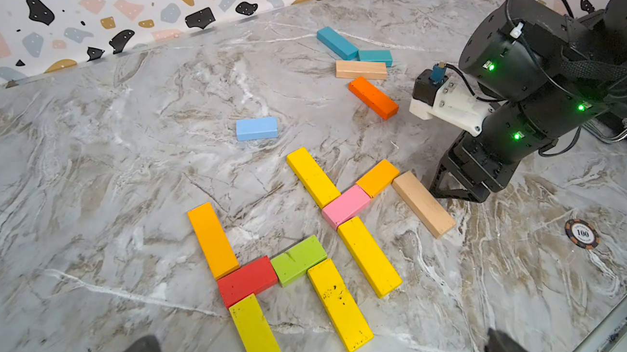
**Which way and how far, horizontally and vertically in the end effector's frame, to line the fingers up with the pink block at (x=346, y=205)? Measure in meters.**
right by 0.030 / down by 0.139

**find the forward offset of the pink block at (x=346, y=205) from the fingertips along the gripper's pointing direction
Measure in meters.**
0.283

